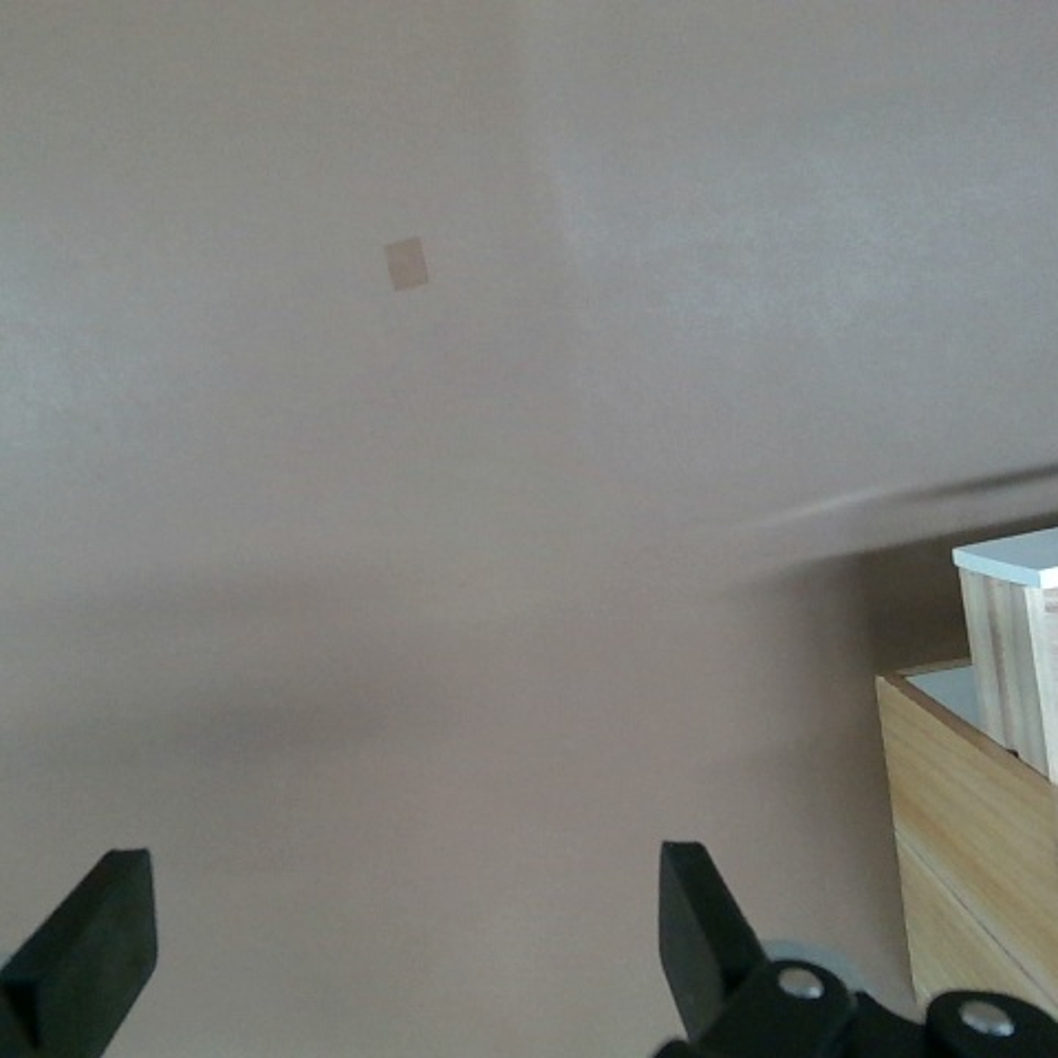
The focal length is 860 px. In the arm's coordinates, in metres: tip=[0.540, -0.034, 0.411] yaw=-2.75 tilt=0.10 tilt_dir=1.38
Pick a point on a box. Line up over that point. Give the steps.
Box: pixel (1010, 860)
Going straight down, the gripper lands at: (482, 527)
Gap right in the picture ≈ 0.272 m
Gap up in the picture ≈ -0.153 m
Picture right, in the arm's axes = (cos(yaw), sin(yaw)) = (cos(-2.75), sin(-2.75)) = (-0.924, -0.382)
Picture up, in the arm's axes = (-sin(yaw), cos(yaw)) = (0.382, -0.924)
Move = gap right × picture right + gap up × picture up = 0.272 × (-0.924, -0.382) + (-0.153) × (0.382, -0.924) = (-0.310, 0.037) m
New position = tip + move = (0.540, -0.034) + (-0.310, 0.037) = (0.230, 0.003) m
Length of the move = √((-0.310)² + 0.037²) = 0.312 m
Lined up before the move (within 0.02 m)? 0.312 ≥ 0.02, so no
